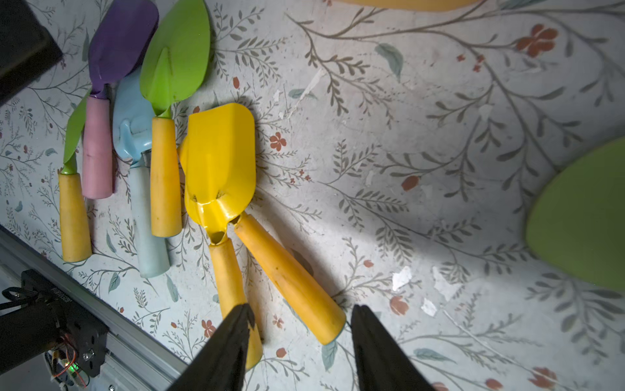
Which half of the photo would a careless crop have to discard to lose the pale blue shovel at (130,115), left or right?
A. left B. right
A
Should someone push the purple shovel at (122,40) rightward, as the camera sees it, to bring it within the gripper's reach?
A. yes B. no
A
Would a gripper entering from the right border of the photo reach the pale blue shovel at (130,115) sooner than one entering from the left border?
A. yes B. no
B
